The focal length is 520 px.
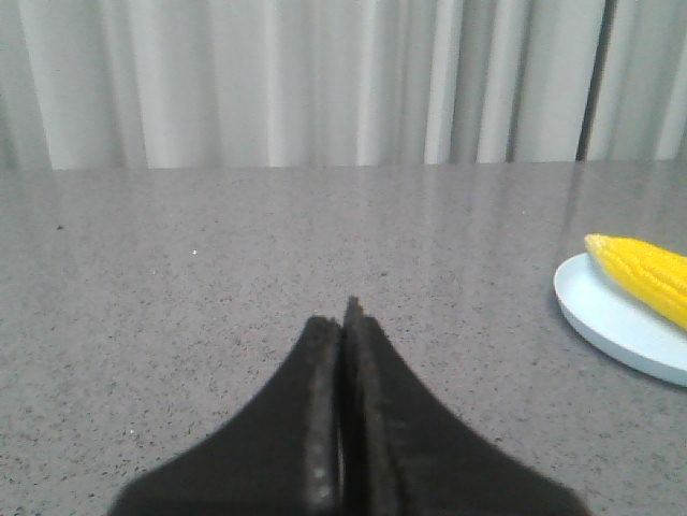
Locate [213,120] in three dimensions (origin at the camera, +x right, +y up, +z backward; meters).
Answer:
(-0.192, 0.165, -0.771)

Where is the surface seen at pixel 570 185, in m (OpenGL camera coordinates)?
(0.309, 0.067, -0.724)

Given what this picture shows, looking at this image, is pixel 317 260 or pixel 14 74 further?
pixel 14 74

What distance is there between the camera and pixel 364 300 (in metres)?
0.448

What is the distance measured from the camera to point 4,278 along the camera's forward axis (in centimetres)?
47.4

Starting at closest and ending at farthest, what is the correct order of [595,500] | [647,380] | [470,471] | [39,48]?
[470,471] → [595,500] → [647,380] → [39,48]

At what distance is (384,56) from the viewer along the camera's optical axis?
0.744 metres

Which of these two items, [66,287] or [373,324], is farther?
[66,287]

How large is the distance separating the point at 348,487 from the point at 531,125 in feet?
2.687

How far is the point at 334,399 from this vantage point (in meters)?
0.085

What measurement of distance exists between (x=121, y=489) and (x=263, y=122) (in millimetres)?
578

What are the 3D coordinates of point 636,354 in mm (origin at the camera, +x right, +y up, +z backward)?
(196, -80, -357)

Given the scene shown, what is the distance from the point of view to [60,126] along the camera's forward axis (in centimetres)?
73.4

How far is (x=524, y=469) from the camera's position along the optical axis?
6.5 centimetres

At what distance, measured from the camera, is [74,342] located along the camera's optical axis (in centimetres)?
39.2

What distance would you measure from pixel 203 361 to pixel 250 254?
0.167 meters

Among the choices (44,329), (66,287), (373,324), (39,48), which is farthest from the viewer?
(39,48)

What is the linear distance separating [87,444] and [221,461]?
29.0 centimetres

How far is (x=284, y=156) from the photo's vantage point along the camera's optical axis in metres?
0.787

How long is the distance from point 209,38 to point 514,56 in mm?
434

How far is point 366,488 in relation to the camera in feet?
0.248

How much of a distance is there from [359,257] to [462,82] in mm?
394

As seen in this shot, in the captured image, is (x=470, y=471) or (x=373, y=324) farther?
(x=373, y=324)
